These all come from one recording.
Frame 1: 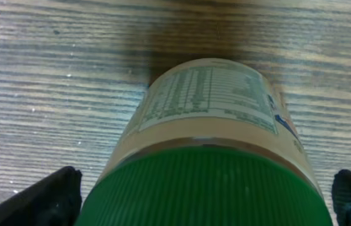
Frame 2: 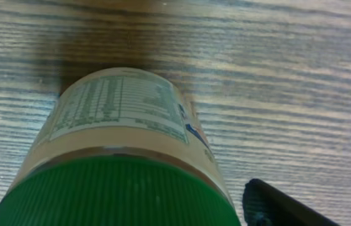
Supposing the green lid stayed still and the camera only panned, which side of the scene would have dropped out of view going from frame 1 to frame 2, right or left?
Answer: left
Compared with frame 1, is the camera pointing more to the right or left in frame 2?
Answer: right
